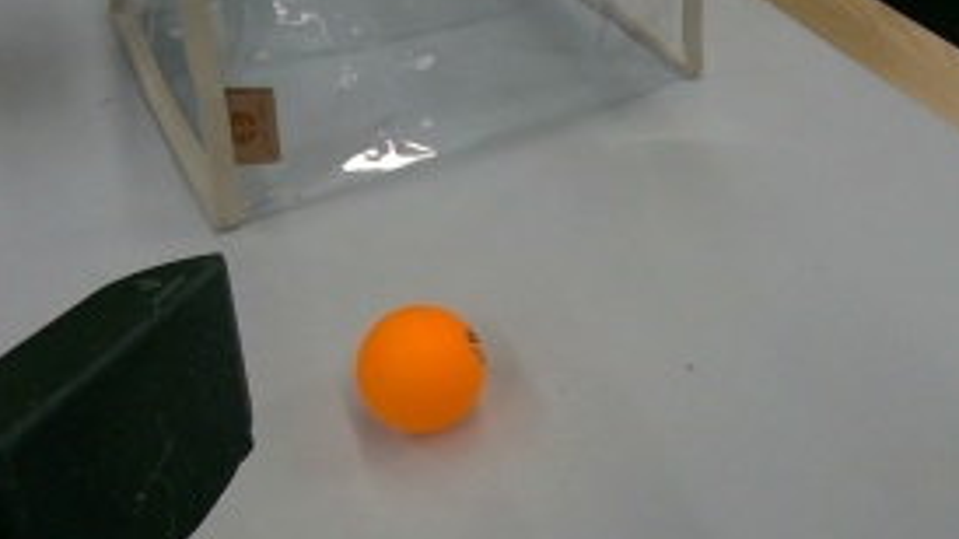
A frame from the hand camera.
teleop here, will the orange ball near (x=421, y=358) fit between the pads at 8 centimeters open? Answer: Yes
Depth reading at the orange ball near (x=421, y=358)? Use centimetres. Answer: 22.5 centimeters
